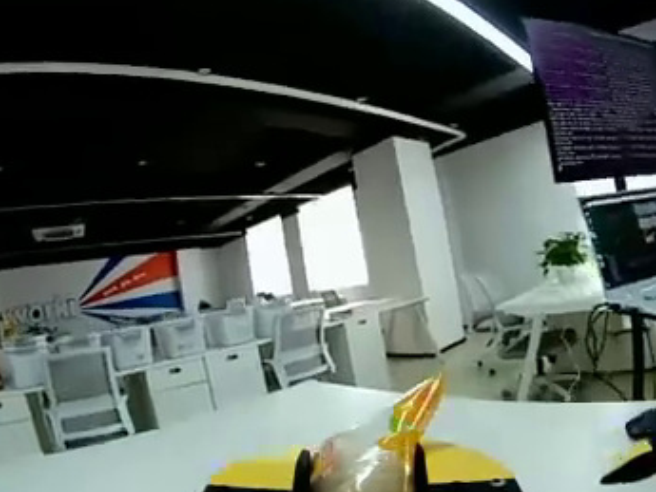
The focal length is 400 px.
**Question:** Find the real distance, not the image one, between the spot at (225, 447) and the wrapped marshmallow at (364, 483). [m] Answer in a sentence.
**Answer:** Between the spot at (225, 447) and the wrapped marshmallow at (364, 483), the distance is 0.863 metres.

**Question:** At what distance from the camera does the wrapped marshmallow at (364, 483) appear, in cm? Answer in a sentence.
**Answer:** The wrapped marshmallow at (364, 483) sits 8.1 centimetres from the camera.

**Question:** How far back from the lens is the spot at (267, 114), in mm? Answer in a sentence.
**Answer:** From where the picture was taken, the spot at (267, 114) is about 3705 millimetres away.

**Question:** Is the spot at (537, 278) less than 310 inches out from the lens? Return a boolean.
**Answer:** True

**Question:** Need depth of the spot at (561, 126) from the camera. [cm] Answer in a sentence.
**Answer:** The camera is separated from the spot at (561, 126) by 67.1 centimetres.

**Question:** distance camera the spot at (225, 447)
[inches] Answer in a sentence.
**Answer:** In this image, the depth of the spot at (225, 447) is roughly 31.8 inches.

